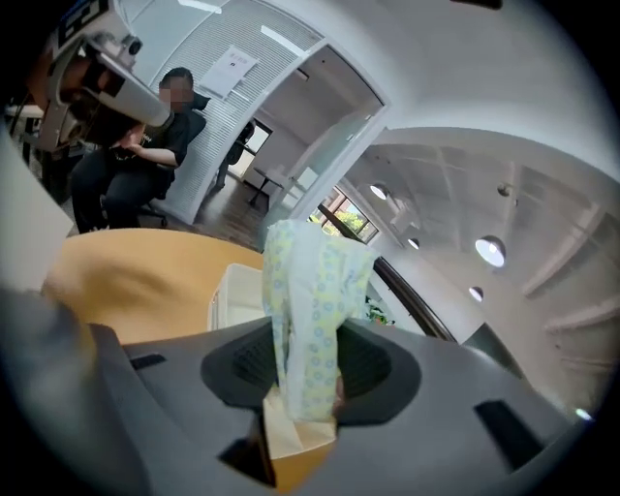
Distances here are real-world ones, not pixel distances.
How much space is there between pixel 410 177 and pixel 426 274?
3.527 meters

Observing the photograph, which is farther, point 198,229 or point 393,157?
point 393,157

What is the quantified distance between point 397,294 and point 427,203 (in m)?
4.430

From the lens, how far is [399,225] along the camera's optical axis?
3.583 meters

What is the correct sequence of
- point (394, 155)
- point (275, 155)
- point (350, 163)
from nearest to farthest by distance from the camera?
point (350, 163), point (394, 155), point (275, 155)

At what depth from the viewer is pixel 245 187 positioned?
3.546 metres

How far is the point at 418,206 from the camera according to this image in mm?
4022

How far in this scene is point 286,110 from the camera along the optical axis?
2911 millimetres

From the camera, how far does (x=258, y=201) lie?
11.053 ft

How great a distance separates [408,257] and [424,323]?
5.986 m

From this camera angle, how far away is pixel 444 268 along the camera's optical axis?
4017 millimetres

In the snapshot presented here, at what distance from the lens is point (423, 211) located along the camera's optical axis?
3983 mm

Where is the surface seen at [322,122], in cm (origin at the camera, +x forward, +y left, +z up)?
(318.1, -33.6, 324.5)

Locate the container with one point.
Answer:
(232, 290)

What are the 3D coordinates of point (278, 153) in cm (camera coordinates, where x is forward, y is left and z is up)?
(351.0, 82.9, 247.2)

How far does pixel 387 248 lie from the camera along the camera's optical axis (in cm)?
618.9

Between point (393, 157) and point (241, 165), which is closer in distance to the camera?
point (393, 157)

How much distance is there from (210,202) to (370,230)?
18.574 feet

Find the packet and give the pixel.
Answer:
[311, 311]
